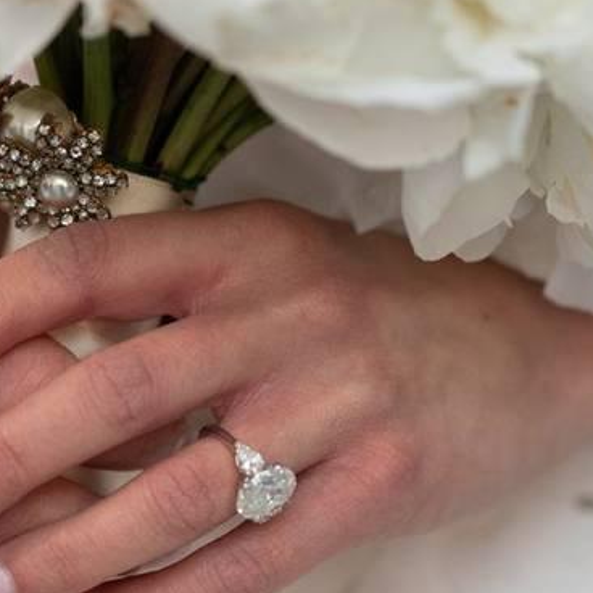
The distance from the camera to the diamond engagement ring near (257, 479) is 43 cm.
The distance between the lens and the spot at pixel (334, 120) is 37 cm.
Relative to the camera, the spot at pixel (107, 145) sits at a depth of 44 cm.
